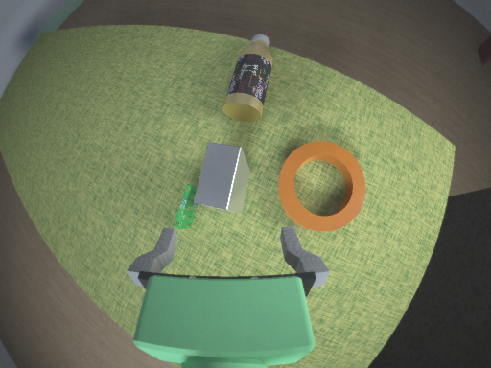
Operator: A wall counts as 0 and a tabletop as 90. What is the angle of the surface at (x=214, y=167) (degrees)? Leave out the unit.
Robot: 90
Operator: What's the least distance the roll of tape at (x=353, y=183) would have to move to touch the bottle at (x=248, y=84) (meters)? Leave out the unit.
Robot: 0.06
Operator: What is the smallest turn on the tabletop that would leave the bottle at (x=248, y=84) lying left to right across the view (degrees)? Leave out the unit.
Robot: 78
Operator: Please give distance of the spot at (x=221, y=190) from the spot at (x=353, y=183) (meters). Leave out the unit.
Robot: 0.17
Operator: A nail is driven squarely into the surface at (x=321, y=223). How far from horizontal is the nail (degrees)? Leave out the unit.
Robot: 90
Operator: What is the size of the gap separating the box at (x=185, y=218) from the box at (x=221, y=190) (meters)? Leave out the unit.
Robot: 0.03
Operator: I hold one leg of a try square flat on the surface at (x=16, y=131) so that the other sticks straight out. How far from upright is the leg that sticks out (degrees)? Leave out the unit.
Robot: 0
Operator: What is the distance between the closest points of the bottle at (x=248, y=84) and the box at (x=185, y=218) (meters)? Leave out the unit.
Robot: 0.11
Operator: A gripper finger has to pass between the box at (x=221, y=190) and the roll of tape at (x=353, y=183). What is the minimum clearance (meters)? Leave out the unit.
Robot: 0.04
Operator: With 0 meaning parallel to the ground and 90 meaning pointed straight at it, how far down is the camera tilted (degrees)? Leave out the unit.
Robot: 78
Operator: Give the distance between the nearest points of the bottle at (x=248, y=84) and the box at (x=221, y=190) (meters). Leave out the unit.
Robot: 0.07
